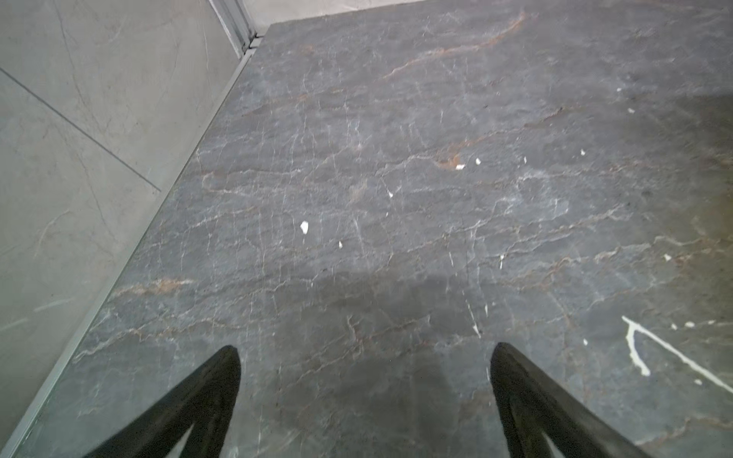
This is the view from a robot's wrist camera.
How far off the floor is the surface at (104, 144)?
Roughly 1.0 inches.
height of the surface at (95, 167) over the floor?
Roughly 0.8 inches.
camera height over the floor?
Roughly 6.4 inches.
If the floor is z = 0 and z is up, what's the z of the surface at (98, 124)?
Roughly 1.5 inches.
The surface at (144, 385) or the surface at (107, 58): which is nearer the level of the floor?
The surface at (144, 385).
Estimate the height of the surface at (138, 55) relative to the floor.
Roughly 2.0 inches.
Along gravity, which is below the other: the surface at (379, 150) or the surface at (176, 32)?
The surface at (379, 150).
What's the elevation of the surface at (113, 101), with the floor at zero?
Roughly 1.7 inches.
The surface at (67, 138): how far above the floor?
Roughly 1.9 inches.
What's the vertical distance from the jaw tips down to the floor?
Roughly 2.3 inches.
